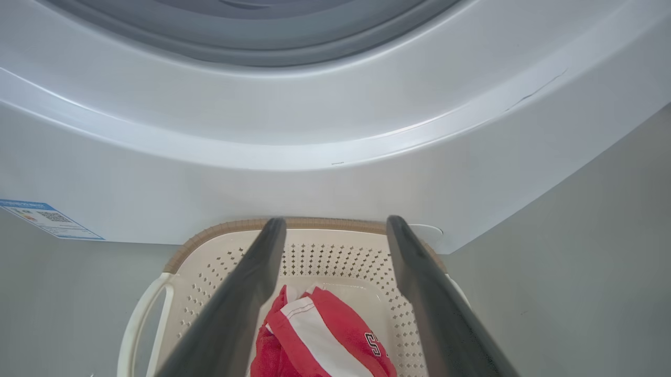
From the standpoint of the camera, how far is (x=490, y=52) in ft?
0.53

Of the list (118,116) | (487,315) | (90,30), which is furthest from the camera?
(487,315)

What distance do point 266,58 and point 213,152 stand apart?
95 mm

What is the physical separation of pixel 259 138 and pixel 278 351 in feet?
0.74

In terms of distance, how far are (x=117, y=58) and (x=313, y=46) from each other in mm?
131

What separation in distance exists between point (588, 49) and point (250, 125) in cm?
24.2

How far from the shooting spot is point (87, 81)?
0.560 ft

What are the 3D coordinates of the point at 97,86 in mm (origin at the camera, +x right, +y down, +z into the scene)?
(-175, -85, 174)

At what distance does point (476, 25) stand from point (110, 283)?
19.98 inches

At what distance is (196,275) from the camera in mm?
247

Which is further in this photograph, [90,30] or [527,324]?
[527,324]

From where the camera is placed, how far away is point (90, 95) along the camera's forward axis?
179 mm

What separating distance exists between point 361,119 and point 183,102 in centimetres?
14.0

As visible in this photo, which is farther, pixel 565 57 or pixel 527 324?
pixel 527 324

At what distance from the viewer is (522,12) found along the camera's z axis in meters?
0.14

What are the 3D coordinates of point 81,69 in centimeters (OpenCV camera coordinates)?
(-17.6, -9.2, 16.3)

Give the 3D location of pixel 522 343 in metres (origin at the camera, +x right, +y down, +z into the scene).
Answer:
(0.309, 0.237, 0.421)

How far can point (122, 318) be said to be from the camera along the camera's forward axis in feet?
1.10

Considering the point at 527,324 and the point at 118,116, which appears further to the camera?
the point at 527,324

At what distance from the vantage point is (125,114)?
19.5cm

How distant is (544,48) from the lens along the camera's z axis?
153mm

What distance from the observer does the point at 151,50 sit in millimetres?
159

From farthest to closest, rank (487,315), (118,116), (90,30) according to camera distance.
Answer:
(487,315)
(118,116)
(90,30)
